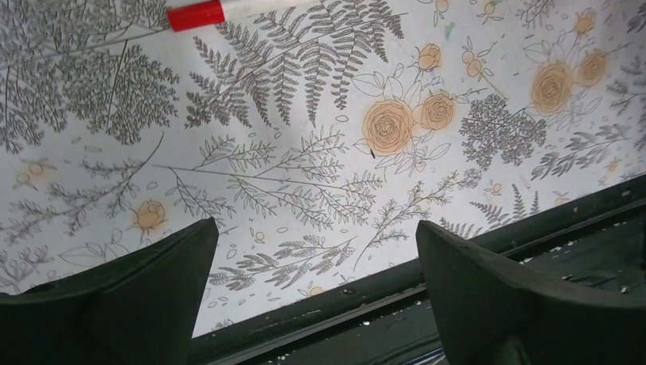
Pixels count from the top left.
Work out whether point (470,163) or point (4,230) is the more distant one.
It would be point (470,163).
What is the distance between the camera and point (372,310)? Measure in centimeters.
The camera is 29.3cm from point (372,310).
Please determine how far apart point (600,180) and point (46,142) are. Measure in centimeters.
That's roughly 43.9cm.
What's the distance between point (4,230) and point (17,260)? Measure in centimeters.
It's about 2.1cm.
